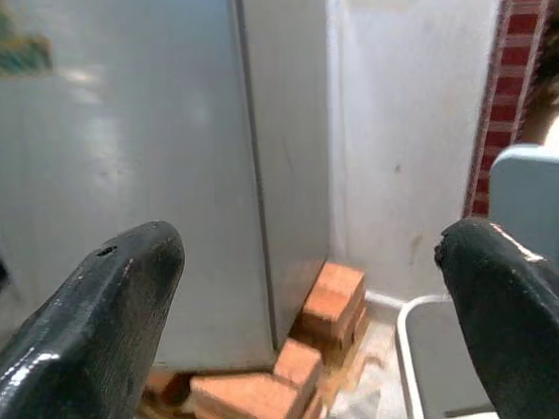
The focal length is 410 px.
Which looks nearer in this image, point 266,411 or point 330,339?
point 266,411

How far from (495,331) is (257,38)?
0.528m

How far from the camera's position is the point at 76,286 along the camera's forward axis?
0.068 meters

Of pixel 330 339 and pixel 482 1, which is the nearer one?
pixel 482 1

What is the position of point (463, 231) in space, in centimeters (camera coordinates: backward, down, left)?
(-9.3, 0.5, -4.2)

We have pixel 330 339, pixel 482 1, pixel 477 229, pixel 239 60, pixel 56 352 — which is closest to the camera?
pixel 56 352

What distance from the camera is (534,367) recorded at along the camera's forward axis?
0.219 feet

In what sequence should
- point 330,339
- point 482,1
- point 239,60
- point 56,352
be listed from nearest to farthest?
point 56,352 < point 239,60 < point 482,1 < point 330,339

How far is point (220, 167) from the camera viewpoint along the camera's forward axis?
0.585 meters

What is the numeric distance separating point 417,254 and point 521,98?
409 mm

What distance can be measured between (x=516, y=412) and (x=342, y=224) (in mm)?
974

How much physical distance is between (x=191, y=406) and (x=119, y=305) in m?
0.992

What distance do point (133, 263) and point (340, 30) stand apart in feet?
2.799

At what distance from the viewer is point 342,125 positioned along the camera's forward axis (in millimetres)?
918

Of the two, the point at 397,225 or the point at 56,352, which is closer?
the point at 56,352

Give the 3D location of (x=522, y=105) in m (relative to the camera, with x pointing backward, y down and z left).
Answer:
(-0.720, -0.184, -0.430)

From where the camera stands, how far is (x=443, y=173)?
0.855m

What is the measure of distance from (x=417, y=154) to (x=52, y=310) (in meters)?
0.876

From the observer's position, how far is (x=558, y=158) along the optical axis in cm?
53.5

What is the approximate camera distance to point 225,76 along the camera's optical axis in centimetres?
51.5

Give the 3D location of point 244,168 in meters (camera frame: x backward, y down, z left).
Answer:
(-0.572, -0.058, 0.050)

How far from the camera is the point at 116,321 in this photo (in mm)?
67

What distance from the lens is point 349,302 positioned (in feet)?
3.100
